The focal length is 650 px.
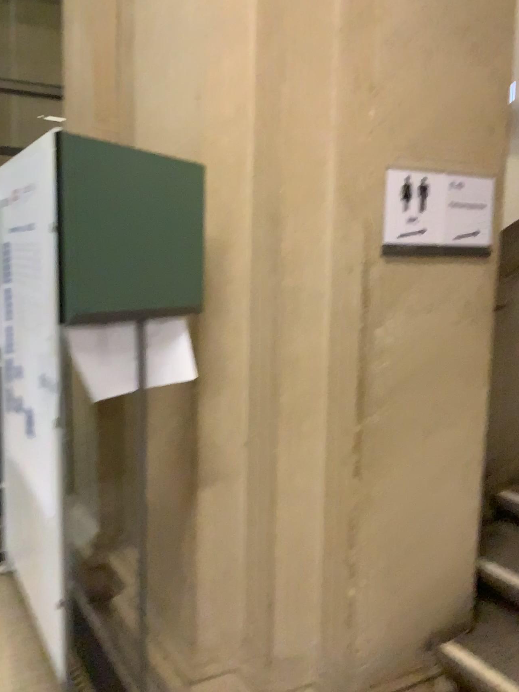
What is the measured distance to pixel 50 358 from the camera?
6.74 ft

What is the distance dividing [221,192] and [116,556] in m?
1.80

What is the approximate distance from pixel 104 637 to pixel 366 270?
183 centimetres

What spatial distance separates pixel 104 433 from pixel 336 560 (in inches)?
53.6

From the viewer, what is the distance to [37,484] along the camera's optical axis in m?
2.24

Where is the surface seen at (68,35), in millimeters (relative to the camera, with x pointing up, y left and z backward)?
(1384, 854, -2877)

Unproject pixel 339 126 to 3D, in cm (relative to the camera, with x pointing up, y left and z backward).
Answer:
(63, -23, -186)

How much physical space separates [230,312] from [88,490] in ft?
4.61

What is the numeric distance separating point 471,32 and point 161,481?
5.63ft

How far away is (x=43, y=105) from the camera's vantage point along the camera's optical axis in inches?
149

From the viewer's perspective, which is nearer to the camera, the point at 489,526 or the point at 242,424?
the point at 242,424

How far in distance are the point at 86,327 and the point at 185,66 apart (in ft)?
2.97

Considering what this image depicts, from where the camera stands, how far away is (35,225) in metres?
2.16

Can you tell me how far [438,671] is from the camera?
2.11 metres

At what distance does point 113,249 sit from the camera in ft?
4.89

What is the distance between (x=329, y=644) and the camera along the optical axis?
199 centimetres

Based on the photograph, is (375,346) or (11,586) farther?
(11,586)

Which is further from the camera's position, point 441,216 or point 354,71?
point 441,216

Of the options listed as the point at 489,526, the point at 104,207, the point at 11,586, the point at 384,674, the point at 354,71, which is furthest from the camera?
the point at 11,586

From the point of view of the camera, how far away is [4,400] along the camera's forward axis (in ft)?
9.58

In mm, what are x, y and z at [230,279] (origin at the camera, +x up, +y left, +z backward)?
(204, 88, -1983)

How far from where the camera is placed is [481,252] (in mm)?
2032

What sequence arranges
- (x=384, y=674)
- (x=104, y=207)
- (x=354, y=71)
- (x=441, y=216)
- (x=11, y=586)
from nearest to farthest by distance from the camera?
(x=104, y=207) < (x=354, y=71) < (x=441, y=216) < (x=384, y=674) < (x=11, y=586)
